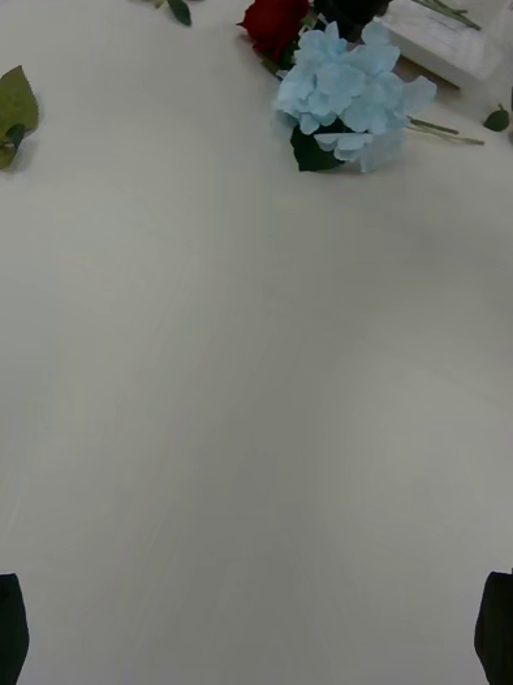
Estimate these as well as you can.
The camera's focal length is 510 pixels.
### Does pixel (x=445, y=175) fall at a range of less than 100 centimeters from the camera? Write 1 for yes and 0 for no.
1

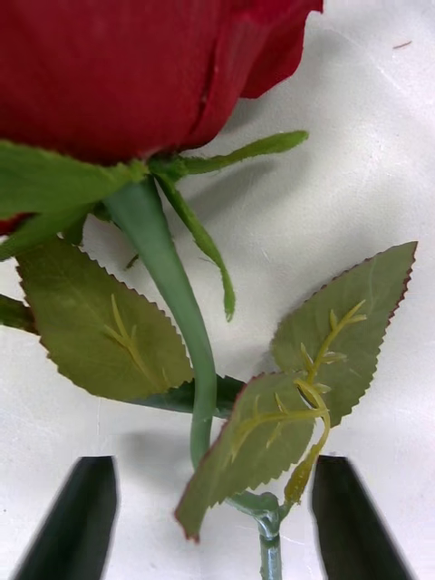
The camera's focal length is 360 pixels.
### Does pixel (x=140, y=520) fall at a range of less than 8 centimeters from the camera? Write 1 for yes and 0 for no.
0

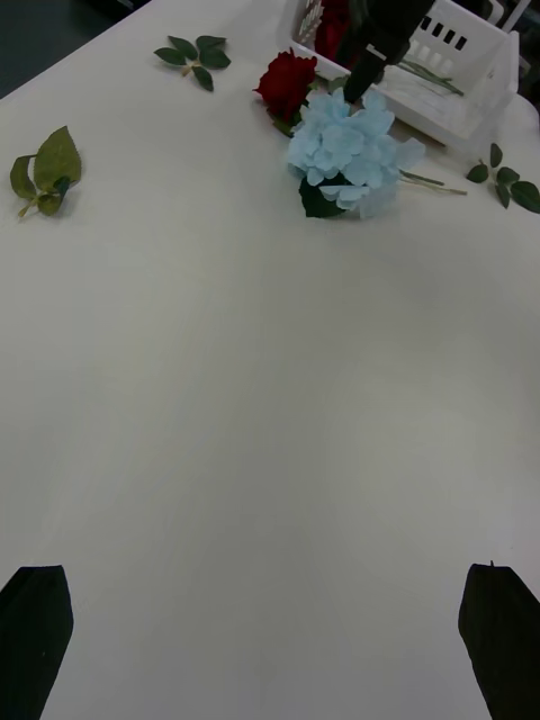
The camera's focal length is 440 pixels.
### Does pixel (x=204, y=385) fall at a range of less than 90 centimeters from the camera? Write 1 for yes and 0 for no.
1

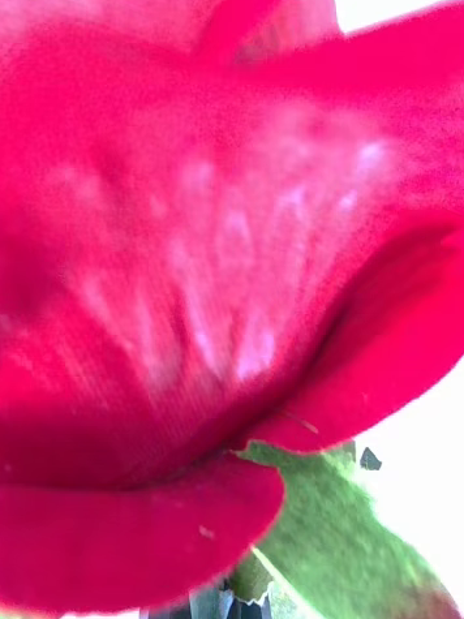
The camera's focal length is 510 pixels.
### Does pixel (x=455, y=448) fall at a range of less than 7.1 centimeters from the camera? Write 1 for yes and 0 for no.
0

